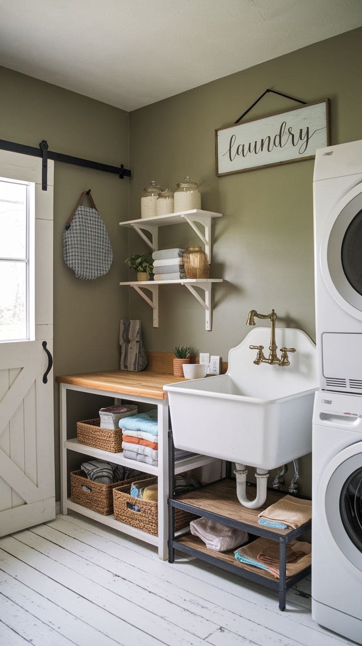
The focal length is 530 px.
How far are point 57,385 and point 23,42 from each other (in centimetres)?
183

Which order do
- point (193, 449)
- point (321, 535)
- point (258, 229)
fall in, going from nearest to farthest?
point (321, 535)
point (193, 449)
point (258, 229)

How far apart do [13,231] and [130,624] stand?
2.02 m

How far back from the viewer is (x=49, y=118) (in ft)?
10.1

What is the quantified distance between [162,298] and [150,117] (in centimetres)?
116

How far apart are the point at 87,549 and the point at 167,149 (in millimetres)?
2329

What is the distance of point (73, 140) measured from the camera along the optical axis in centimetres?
320

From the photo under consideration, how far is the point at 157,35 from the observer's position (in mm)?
2514

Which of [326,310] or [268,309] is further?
[268,309]

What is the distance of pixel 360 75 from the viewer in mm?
2369

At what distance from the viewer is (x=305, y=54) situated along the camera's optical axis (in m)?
2.58

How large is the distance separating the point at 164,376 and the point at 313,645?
1573 mm

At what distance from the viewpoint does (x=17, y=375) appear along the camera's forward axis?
114 inches

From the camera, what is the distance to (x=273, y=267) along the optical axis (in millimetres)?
2723

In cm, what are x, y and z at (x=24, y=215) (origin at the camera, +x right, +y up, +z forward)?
(-87, 60, 295)

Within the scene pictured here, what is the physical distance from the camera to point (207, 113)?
3.03 m

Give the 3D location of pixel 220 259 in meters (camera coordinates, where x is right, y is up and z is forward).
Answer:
(0.22, 0.36, 2.97)

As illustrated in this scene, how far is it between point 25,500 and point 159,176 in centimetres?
208

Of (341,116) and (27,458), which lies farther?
(27,458)

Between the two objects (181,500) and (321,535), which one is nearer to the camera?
(321,535)

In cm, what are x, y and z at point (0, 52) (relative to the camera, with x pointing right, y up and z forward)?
(-92, 137, 268)

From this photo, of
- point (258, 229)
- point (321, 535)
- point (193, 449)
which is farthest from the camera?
point (258, 229)

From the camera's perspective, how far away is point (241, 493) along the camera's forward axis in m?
2.39
